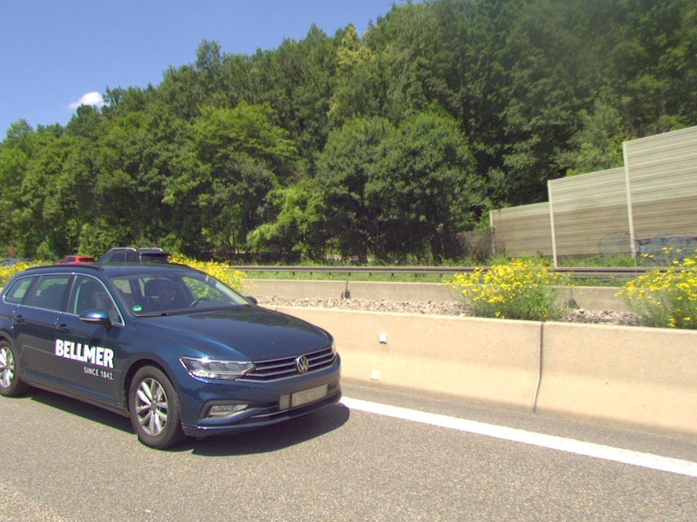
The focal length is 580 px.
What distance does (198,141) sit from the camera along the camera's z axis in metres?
40.3

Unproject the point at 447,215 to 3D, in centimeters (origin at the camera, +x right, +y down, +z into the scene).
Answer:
(501, -225, 3019)

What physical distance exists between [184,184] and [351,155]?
14.8 m

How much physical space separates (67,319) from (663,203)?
24415mm

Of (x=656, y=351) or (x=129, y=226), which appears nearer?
(x=656, y=351)

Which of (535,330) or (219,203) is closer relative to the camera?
(535,330)

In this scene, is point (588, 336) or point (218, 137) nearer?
point (588, 336)

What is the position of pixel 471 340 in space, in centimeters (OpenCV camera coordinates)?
(123, 78, 603)

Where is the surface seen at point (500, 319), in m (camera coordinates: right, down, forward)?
(1.51, 0.57, 6.00)

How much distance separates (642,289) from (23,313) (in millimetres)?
6936

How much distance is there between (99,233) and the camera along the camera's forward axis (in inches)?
1998

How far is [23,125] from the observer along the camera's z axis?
220 feet

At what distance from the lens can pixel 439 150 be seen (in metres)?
29.9

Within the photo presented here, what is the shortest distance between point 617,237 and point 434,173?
8.63m

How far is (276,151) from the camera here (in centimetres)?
4158

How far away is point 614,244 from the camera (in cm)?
2628

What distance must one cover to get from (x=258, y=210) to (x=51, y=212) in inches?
1064

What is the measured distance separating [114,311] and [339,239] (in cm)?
2849

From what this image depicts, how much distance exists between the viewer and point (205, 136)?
40411 millimetres

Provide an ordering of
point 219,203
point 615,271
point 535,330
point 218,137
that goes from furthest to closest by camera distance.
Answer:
1. point 218,137
2. point 219,203
3. point 615,271
4. point 535,330

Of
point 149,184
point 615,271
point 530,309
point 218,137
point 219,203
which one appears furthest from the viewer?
point 218,137

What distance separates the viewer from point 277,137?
144 feet

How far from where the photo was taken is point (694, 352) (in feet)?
16.3
